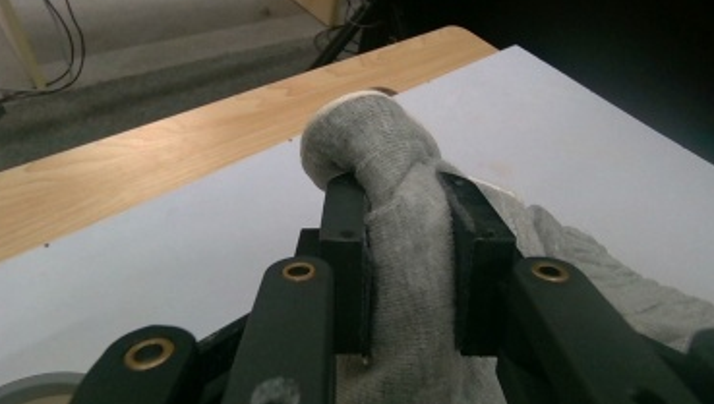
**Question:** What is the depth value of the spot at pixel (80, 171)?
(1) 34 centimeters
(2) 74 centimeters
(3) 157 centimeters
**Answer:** 1

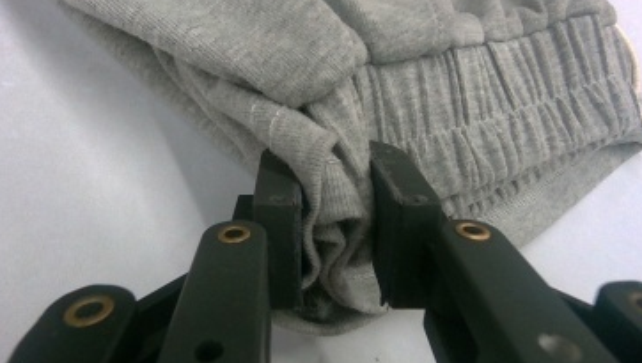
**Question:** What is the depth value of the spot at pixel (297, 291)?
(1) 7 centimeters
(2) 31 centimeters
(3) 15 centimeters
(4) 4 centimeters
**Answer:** 1

